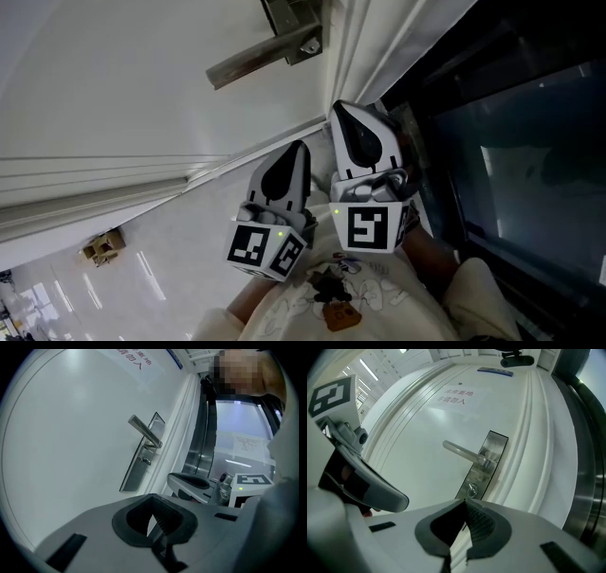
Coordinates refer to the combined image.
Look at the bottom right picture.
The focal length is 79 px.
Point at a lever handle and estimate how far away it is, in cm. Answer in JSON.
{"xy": [461, 451], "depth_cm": 20.1}
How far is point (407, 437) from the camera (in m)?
0.336
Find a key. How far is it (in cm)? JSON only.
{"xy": [472, 490], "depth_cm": 21.6}
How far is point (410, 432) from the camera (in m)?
0.341
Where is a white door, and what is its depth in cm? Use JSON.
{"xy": [418, 464], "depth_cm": 28.0}
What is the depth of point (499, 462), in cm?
23.2
